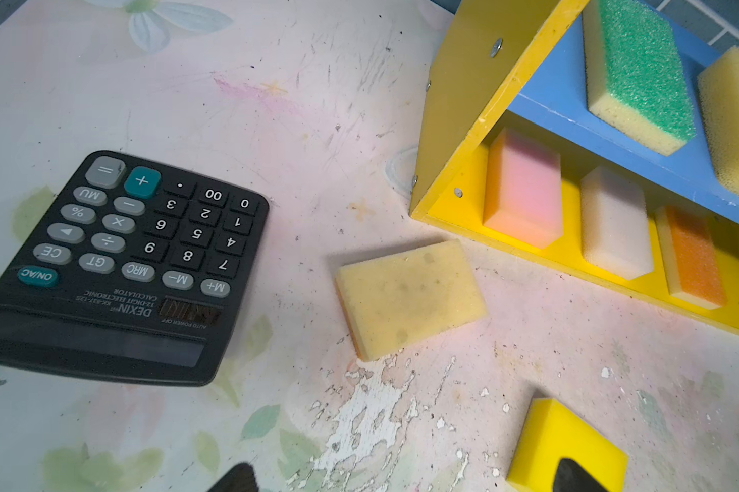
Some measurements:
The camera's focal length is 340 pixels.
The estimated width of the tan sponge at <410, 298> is 0.07 m.
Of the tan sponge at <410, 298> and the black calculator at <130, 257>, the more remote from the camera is the tan sponge.
